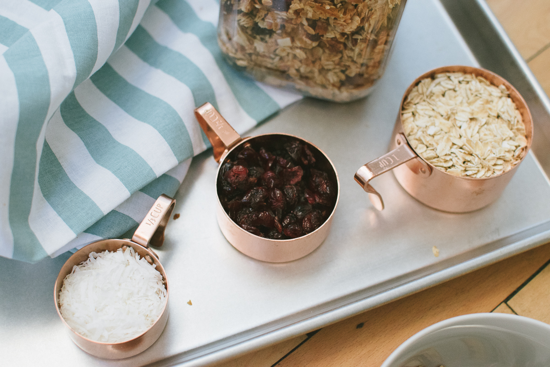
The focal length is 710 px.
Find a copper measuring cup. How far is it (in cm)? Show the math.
Position in the image: (431, 176)
Endpoints: (371, 201), (529, 113)
Span in the image = √((529 − 371)² + (201 − 113)²) = 181 px
Physical span ≈ 12.0 cm
Distance = focal length × physical span / span in the image = 710 × 12.0 / 181 = 47.1 cm
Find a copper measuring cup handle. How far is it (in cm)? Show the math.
Position in the image: (387, 166)
Endpoints: (362, 187), (413, 150)
Span in the image = √((413 − 362)² + (187 − 150)²) = 63 px
Physical span ≈ 4.0 cm
Distance = focal length × physical span / span in the image = 710 × 4.0 / 63 = 45.1 cm
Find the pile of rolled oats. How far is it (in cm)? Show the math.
Position in the image: (464, 125)
Endpoints: (405, 99), (525, 152)
Span in the image = √((525 − 405)² + (152 − 99)²) = 131 px
Physical span ≈ 8.8 cm
Distance = focal length × physical span / span in the image = 710 × 8.8 / 131 = 47.7 cm
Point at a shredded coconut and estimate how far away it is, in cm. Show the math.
Position in the image: (112, 296)
Endpoints: (60, 309), (162, 283)
Span in the image = √((162 − 60)² + (309 − 283)²) = 105 px
Physical span ≈ 6.2 cm
Distance = focal length × physical span / span in the image = 710 × 6.2 / 105 = 41.9 cm
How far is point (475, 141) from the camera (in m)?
0.470
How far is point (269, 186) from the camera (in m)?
0.451
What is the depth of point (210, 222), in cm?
47.6
